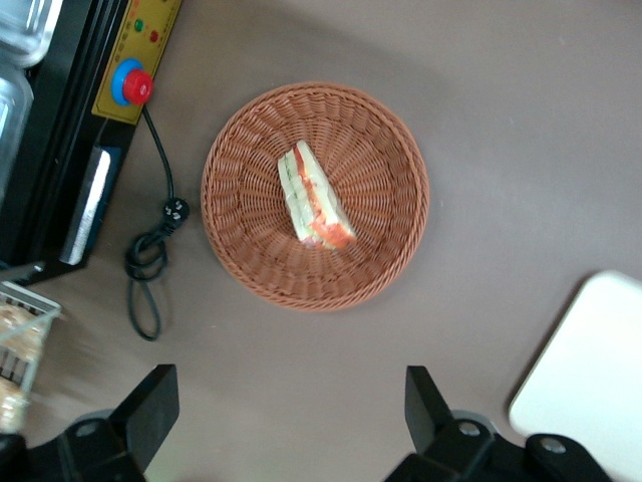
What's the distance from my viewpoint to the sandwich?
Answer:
448 mm from the camera.
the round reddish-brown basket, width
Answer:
I'd say 292 mm.
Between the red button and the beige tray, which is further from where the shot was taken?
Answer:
The beige tray, by depth.
